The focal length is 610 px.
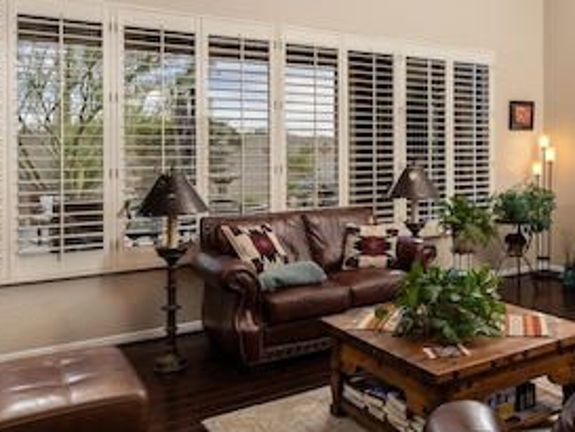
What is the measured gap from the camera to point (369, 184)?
224 inches

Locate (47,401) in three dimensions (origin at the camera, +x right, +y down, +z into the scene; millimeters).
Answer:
(-877, 693, 2725)

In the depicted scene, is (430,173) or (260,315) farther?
(430,173)

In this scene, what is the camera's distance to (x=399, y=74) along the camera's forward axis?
226 inches

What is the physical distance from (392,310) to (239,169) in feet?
7.03

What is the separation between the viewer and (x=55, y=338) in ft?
15.9

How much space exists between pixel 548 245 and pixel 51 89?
5.10m

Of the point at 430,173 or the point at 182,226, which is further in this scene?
the point at 430,173

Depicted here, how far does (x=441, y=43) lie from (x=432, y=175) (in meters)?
1.38

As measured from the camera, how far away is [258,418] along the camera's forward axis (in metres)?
3.52

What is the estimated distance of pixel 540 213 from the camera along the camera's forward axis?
587 centimetres

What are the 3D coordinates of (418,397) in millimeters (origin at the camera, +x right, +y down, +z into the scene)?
(599, 800, 2766)

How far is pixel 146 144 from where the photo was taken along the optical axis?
4.86m

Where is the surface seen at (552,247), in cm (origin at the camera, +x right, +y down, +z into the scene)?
(301, 37, 655)

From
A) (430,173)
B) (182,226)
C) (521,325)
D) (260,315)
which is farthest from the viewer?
(430,173)

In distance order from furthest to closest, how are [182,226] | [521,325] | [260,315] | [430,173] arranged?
[430,173]
[182,226]
[260,315]
[521,325]

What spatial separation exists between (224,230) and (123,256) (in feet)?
2.49

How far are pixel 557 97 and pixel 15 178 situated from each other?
5221 millimetres

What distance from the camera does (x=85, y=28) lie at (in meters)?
4.64

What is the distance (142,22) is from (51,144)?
1.08 metres

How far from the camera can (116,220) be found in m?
4.83

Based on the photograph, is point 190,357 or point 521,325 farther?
point 190,357

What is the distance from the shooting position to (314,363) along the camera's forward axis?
14.1ft
